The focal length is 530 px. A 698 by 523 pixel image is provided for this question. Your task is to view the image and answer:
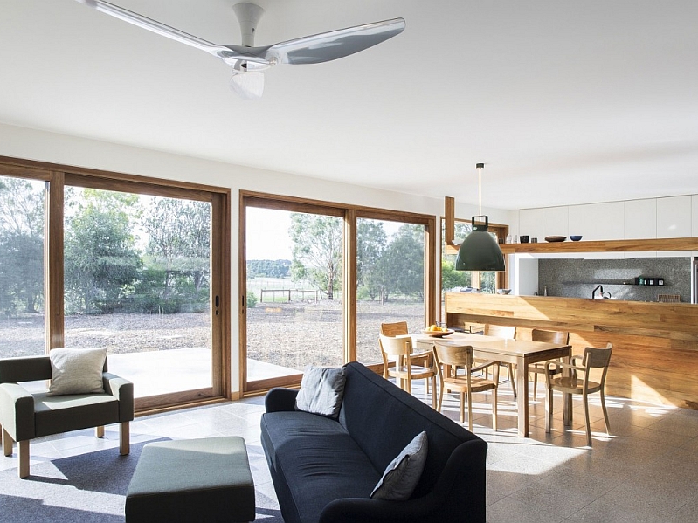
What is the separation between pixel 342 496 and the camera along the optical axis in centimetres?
235

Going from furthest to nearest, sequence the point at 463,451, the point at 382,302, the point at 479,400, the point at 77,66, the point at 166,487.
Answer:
the point at 382,302, the point at 479,400, the point at 77,66, the point at 166,487, the point at 463,451

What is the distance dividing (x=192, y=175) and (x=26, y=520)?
11.1 feet

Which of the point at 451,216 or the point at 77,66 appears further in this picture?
the point at 451,216

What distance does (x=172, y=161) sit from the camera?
5.31 meters

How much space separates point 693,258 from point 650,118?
13.7 ft

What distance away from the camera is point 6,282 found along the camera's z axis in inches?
174

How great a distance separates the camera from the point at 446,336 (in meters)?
5.77

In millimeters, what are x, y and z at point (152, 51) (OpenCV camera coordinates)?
(-1057, -1128, 2859)

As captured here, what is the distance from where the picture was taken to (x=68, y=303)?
15.6 feet

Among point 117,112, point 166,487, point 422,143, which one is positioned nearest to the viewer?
point 166,487

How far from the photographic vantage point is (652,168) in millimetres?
5623

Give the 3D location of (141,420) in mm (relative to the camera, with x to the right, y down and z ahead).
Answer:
(-1922, 1470, 4915)

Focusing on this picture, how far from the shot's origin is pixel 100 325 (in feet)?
16.3

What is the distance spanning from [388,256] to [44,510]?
518 centimetres

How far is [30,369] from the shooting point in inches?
163

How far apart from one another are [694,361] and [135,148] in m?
6.07

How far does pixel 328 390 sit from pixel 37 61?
8.88ft

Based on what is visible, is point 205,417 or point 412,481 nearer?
point 412,481

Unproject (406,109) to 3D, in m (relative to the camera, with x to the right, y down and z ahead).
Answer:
(0.42, -1.10, 3.81)

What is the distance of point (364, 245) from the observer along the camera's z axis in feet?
23.7

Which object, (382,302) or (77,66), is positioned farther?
(382,302)

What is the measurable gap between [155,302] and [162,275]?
0.28m
